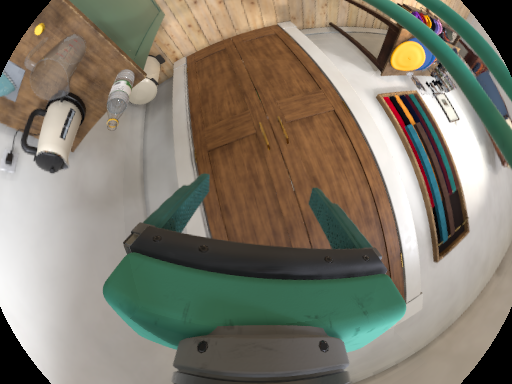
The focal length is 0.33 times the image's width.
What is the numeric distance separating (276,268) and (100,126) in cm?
117.2

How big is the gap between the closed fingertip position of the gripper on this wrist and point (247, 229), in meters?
0.50

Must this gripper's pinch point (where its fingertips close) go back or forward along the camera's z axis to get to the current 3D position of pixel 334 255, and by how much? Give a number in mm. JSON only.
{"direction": "back", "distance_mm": 134}

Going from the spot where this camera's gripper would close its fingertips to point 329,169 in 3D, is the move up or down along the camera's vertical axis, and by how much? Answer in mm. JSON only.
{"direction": "up", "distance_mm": 89}

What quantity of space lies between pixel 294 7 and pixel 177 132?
131.9 centimetres

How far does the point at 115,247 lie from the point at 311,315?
0.95 metres

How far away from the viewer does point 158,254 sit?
60mm

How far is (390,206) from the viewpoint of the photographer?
56.3cm

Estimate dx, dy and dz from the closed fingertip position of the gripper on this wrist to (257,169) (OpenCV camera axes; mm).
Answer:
(1, -92, 502)

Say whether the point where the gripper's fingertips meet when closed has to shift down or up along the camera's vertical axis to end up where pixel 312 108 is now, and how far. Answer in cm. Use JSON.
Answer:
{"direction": "up", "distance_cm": 38.6}

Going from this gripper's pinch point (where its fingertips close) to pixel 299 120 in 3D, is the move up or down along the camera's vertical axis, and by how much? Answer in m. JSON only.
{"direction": "up", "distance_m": 0.323}

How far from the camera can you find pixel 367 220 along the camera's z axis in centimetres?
58.1

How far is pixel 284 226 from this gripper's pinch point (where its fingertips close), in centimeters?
47.5

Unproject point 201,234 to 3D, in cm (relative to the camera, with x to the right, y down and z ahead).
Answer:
(-23.8, 18.6, 69.7)

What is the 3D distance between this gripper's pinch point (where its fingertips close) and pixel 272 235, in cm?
48.3

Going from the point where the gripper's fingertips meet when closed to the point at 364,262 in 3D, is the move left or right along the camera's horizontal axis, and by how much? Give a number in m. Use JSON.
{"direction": "right", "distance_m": 0.050}

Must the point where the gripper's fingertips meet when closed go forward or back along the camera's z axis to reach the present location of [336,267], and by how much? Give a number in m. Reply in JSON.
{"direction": "back", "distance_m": 0.142}

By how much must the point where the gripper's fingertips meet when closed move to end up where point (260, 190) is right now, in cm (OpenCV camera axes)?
(1.3, -0.3, 48.5)

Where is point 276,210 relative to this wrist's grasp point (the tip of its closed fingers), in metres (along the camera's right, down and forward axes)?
(0.076, 0.077, 0.458)

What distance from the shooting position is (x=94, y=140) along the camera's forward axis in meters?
0.60
